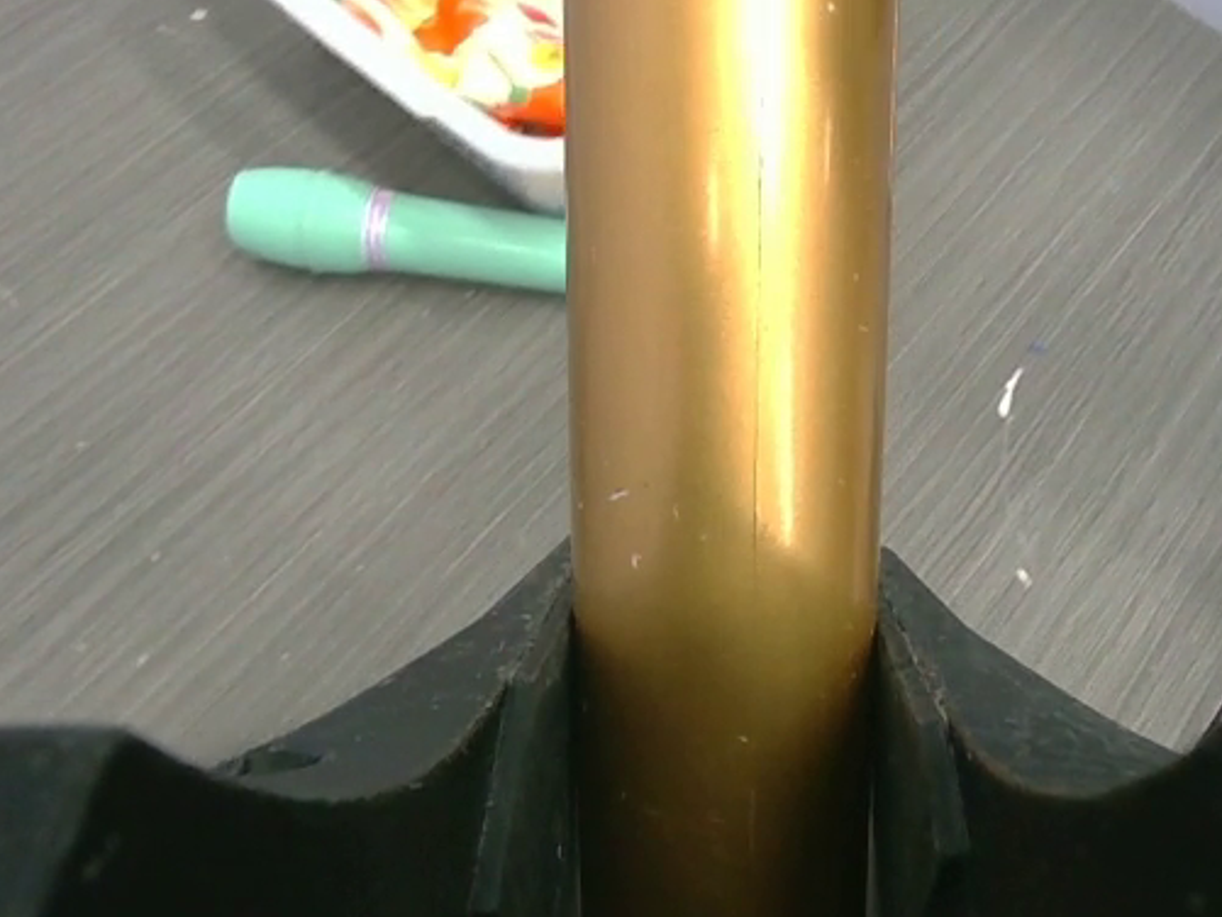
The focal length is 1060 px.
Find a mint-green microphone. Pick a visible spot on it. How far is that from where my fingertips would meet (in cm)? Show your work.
Where the fingertips would meet: at (723, 562), depth ≈ 14.9 cm
Mint-green microphone: at (328, 223), depth ≈ 45.2 cm
Forward = object depth − fingertip depth = 45.2 − 14.9 = 30.3 cm
Right of the fingertips ≈ -17.5 cm
Down from the fingertips ≈ -10.9 cm
Distance = √(forward² + right² + down²) = √(30.3² + (-17.5)² + (-10.9)²) = 36.6 cm
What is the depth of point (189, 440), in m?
0.45
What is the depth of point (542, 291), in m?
0.49
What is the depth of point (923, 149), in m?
0.55
